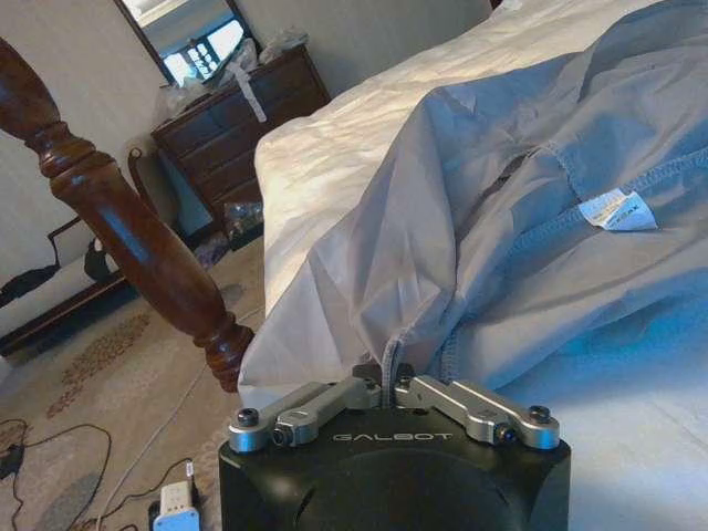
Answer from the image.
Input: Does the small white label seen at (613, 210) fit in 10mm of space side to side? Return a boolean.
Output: False
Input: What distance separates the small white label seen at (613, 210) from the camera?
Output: 0.245m
